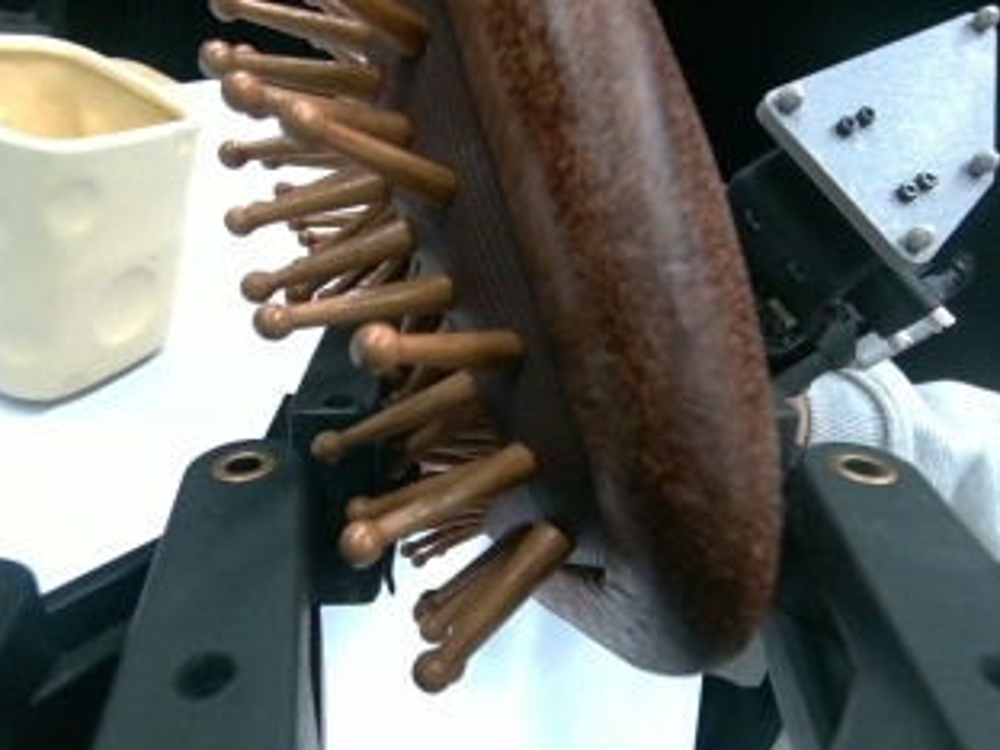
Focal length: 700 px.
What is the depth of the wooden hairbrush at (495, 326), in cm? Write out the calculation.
Physical span ~ 3.8 cm
Edges: (357, 358), (741, 272)
Span in pixels = sqrt((741 - 357)**2 + (358 - 272)**2) = 394 px
Depth = focal length * physical span / span in pixels = 700 * 3.8 / 394 = 6.8 cm
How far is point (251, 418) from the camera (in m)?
0.305
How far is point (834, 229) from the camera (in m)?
0.179
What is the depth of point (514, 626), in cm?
26.9
